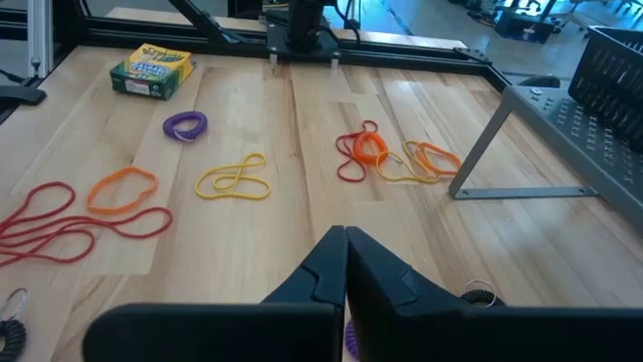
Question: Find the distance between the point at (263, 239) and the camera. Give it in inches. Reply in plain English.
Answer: The point at (263, 239) sits 11.8 in from the camera.

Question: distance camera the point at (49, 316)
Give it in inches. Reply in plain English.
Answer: From the viewpoint of this photo, the point at (49, 316) is 9.0 in away.

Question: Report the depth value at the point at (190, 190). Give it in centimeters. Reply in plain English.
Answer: In this image, the depth of the point at (190, 190) is roughly 32.9 cm.

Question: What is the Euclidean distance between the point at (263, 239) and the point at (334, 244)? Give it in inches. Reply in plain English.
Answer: The segment joining the point at (263, 239) and the point at (334, 244) has a length of 8.8 in.

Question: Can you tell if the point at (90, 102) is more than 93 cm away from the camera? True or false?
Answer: false

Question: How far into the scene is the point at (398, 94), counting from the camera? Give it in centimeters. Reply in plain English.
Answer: The point at (398, 94) sits 54.2 cm from the camera.

